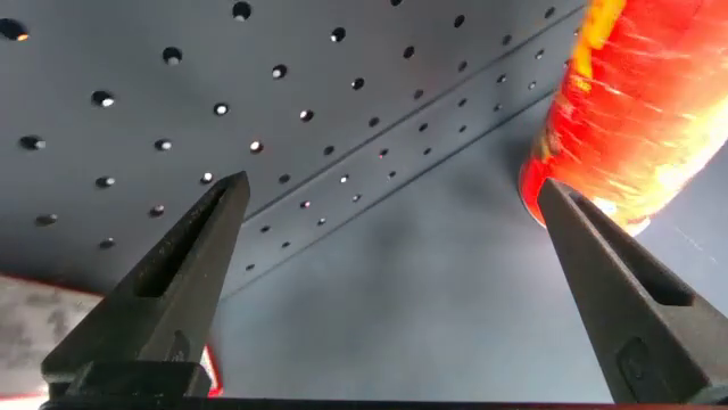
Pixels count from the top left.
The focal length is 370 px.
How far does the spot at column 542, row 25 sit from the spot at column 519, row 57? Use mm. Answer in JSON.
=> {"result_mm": 17}
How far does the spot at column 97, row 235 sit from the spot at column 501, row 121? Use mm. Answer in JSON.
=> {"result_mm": 216}
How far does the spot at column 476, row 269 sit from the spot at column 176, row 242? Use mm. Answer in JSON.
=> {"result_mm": 155}
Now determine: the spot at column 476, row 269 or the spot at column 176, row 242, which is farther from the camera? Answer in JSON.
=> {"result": "spot at column 476, row 269"}
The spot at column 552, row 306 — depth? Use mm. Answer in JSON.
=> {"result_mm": 187}
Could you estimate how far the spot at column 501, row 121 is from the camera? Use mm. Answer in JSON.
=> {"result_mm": 230}
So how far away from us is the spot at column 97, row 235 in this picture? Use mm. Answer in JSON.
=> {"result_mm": 144}
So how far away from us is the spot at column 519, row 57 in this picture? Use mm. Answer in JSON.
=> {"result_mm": 192}
